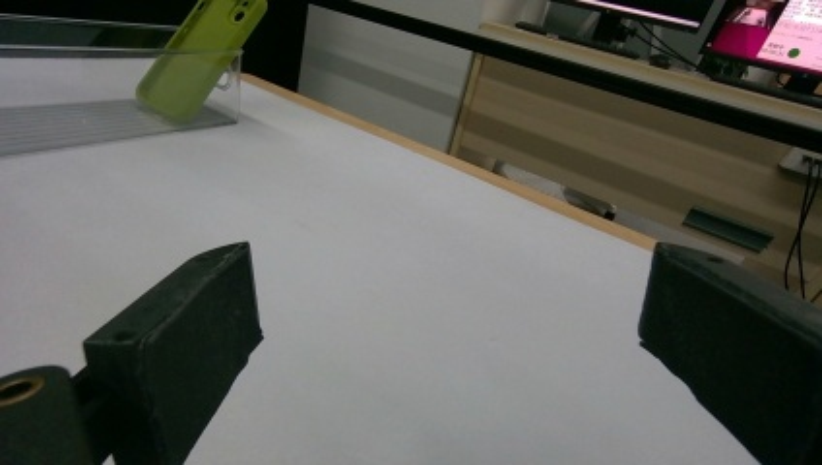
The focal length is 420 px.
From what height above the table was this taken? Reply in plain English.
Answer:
The camera is 0.156 m above the table.
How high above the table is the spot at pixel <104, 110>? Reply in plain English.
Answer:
Relative to the table, the height of the spot at pixel <104, 110> is 0.028 m.
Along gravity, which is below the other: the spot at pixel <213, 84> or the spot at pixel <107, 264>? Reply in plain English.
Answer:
The one that's lower is the spot at pixel <107, 264>.
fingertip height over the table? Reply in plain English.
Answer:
The tool tip's height over the table is 0.097 m.
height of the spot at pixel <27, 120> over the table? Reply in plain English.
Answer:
The spot at pixel <27, 120> is 0.025 m above the table.
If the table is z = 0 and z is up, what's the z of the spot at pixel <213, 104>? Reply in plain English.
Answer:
The spot at pixel <213, 104> is 0.024 m above the table.
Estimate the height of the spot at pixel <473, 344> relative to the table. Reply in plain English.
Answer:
The spot at pixel <473, 344> is 0.000 m above the table.
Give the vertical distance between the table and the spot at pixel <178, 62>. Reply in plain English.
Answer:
Relative to the table, the height of the spot at pixel <178, 62> is 0.065 m.
